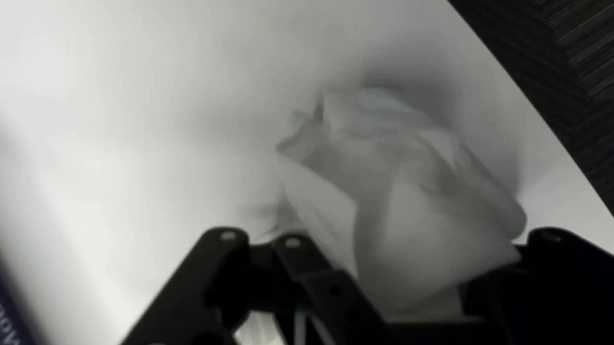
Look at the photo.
Checking: how far is the point at (x=70, y=64) from my camera right now? Answer: 15.1 centimeters
What's the depth to the crumpled white napkin near (x=401, y=206)? Answer: 12.9 centimeters
